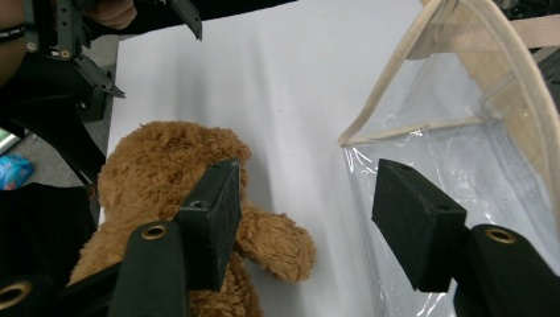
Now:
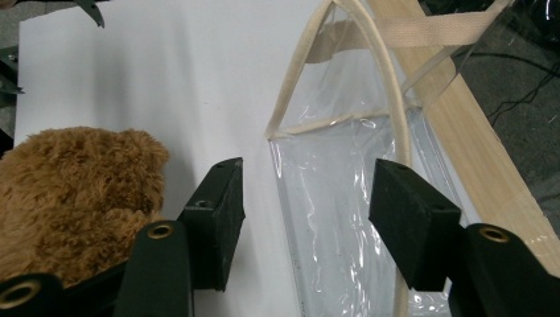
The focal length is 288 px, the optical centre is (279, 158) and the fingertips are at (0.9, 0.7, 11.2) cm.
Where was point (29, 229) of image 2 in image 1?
[147, 201]
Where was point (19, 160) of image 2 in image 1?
[135, 143]
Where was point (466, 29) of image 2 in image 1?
out of view
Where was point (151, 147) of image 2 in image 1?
[238, 143]
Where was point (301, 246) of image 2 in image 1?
[378, 251]
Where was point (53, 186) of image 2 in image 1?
[164, 167]
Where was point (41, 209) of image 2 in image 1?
[154, 186]
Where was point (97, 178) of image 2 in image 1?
[198, 164]
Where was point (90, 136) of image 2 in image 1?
[190, 128]
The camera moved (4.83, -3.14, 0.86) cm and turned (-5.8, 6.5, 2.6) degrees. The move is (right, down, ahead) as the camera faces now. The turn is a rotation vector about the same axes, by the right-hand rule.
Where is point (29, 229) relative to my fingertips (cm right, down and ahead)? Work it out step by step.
Same point in image 1: (147, 201)
Lens distortion: small
Without the rotation = (147, 201) rotated by (5.8, -6.5, -2.6) degrees = (109, 180)
Parallax in x = 109 - 29 = 80 px
Pixels from centre = 109 - 279 = -170 px
Depth = (focal length * move right - pixels from centre * move ahead) / parallax = (288 * 4.83 - (-170) * 0.86) / 80 = (1391.04 - (-146.2)) / 80 = 1537.24 / 80 = 19.2 cm
Right of the camera: about -16.9 cm
Down from the camera: about 4.8 cm
From the fingertips = (right, down, depth) - fingertips = (-16.9, 4.8, 19.2) - (0.9, 0.7, 11.2) = (-17.8, 4.1, 8.0) cm
If I closed now, would that point be between the fingertips? no
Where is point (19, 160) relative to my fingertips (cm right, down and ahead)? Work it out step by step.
Same point in image 1: (135, 143)
Lens distortion: small
Without the rotation = (135, 143) rotated by (5.8, -6.5, -2.6) degrees = (89, 119)
Parallax in x = 89 - 19 = 70 px
Pixels from centre = 89 - 279 = -190 px
Depth = (focal length * move right - pixels from centre * move ahead) / parallax = (288 * 4.83 - (-190) * 0.86) / 70 = (1391.04 - (-163.4)) / 70 = 1554.44 / 70 = 22.2 cm
Right of the camera: about -20.3 cm
Down from the camera: about 0.2 cm
From the fingertips = (right, down, depth) - fingertips = (-20.3, 0.2, 22.2) - (0.9, 0.7, 11.2) = (-21.2, -0.5, 11.0) cm
If I closed now, would that point be between the fingertips? no
